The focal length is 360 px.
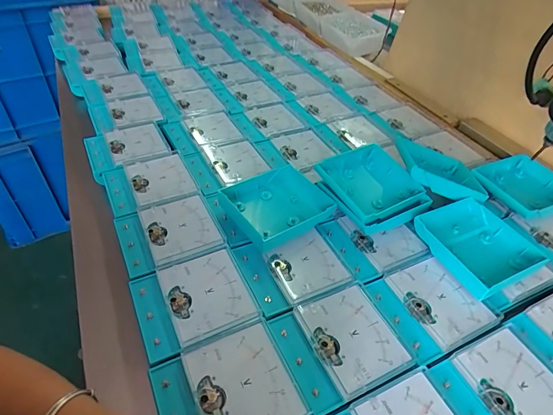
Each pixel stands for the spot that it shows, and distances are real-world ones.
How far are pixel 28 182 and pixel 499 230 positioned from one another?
1367 mm

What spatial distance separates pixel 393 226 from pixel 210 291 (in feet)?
0.781

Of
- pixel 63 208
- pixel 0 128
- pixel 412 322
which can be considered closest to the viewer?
pixel 412 322

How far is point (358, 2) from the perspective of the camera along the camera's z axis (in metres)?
1.413

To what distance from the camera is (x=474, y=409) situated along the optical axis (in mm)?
319

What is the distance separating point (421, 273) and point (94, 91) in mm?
654

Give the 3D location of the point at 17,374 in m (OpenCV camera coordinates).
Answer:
(-0.204, 0.132, 0.286)

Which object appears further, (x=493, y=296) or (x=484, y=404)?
(x=493, y=296)

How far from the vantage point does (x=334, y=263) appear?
0.421 m

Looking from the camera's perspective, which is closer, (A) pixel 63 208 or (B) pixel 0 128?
(B) pixel 0 128

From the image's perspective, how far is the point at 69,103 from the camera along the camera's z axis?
2.422ft

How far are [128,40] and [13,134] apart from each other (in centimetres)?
58.5

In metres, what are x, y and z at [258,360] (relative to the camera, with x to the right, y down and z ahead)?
(-0.016, 0.140, 0.333)

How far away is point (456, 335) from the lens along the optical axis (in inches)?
14.34

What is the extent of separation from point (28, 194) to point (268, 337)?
1258 millimetres

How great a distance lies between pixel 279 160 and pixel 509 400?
39.7 cm

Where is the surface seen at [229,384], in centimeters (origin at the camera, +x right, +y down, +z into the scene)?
(-4.1, 15.4, 31.6)

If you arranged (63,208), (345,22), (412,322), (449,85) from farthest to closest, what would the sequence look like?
(63,208), (345,22), (449,85), (412,322)

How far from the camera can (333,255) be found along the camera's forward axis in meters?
0.431

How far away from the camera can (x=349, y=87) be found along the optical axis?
30.47 inches

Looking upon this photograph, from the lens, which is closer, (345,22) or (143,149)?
(143,149)

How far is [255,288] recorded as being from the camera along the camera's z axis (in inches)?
15.37

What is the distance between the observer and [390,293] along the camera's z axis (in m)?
0.402
